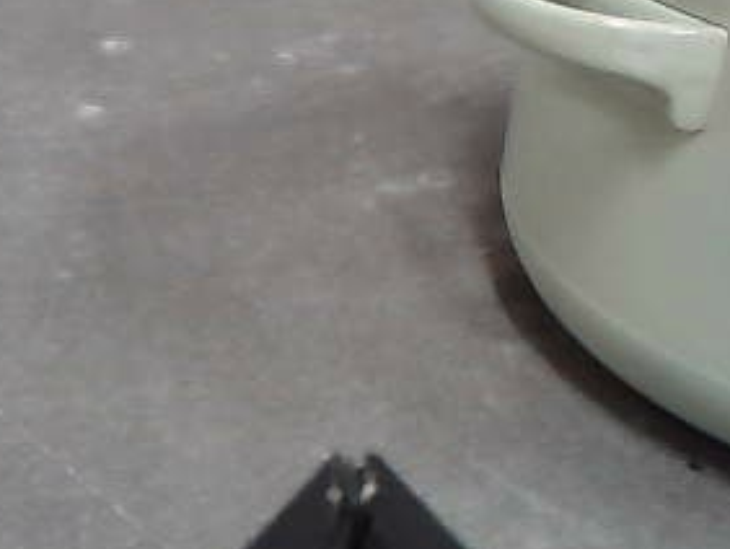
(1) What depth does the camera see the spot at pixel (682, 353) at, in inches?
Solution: I'd say 11.5 inches.
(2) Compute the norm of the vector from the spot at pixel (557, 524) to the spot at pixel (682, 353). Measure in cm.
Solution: Just about 5.3 centimetres.
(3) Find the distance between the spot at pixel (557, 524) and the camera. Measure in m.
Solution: I'd estimate 0.297 metres.
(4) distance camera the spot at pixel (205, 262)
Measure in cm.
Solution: About 39.2 centimetres.
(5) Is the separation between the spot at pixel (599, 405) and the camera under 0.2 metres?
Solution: no
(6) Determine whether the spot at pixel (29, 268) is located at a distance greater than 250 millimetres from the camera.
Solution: yes
